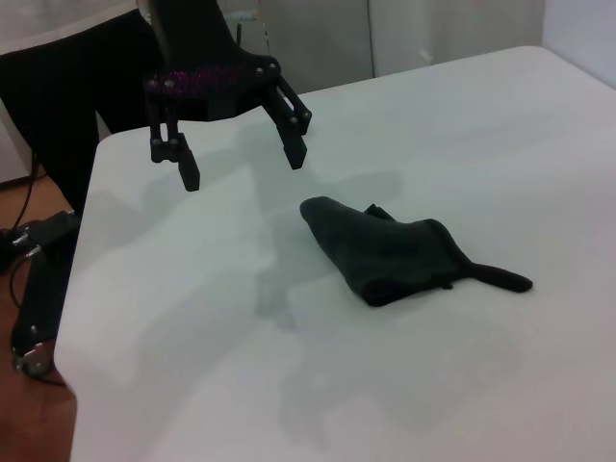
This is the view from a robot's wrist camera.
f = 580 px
[request] Is the surface at column 539, row 246 at a shallower depth than the surface at column 66, row 420? Answer in JSON.
[reply] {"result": true}
[request] Is the rag at pixel column 395, row 250 nearer than 9 in to the camera or not? Answer in JSON.
[reply] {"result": false}
[request] Checking: how far is the surface at column 96, row 181 from the surface at column 296, row 336? Answer in inches. Answer in JSON.
[reply] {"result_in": 13.0}
[request] Which one is more in the foreground, the surface at column 296, row 336 or the surface at column 365, row 70? Answer in JSON.
[reply] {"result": "surface at column 296, row 336"}
[request] Which is at a greater distance from the camera, the surface at column 367, row 367 or the surface at column 496, row 444? Answer in JSON.
[reply] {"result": "surface at column 367, row 367"}
